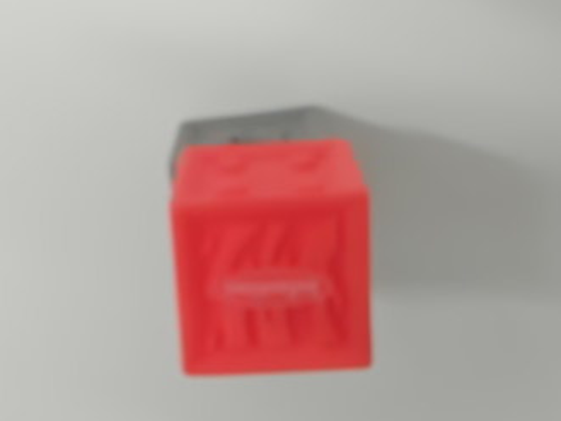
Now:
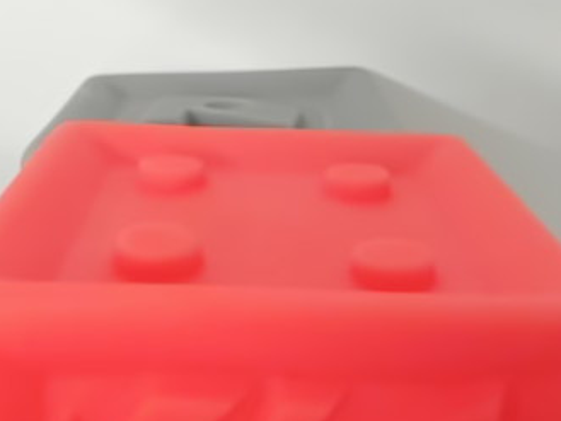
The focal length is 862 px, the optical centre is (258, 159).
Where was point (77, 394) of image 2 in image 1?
[215, 227]
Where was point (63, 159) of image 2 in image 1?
[194, 162]
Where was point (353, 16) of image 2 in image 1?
[308, 82]
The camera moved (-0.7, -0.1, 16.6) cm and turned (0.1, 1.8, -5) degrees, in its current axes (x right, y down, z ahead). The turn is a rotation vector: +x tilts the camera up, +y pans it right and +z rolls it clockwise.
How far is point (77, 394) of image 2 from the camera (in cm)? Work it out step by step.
In image 1: (215, 227)
Lens distortion: small
Without the rotation = (215, 227) rotated by (-0.1, -1.8, 5) degrees = (182, 223)
Disparity in y = 223 - 394 = -171 px
Pixels from centre = 223 - 159 = 64 px
Depth = (focal length · move down - pixels from centre · move ahead) / disparity = (862 · (-0.1) - 64 · 16.6) / (-171) = (-86.2 - 1062.4) / (-171) = -1148.6 / (-171) = 6.7 cm
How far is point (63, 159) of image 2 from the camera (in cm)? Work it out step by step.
In image 1: (194, 162)
Lens distortion: small
Without the rotation = (194, 162) rotated by (-0.1, -1.8, 5) degrees = (167, 157)
Disparity in x = 167 - 63 = 104 px
Pixels from centre = 167 - 258 = -91 px
Depth = (focal length · move right - pixels from centre · move ahead) / disparity = (862 · (-0.7) - (-91) · 16.6) / 104 = (-603.4 - (-1510.6)) / 104 = 907.2 / 104 = 8.7 cm
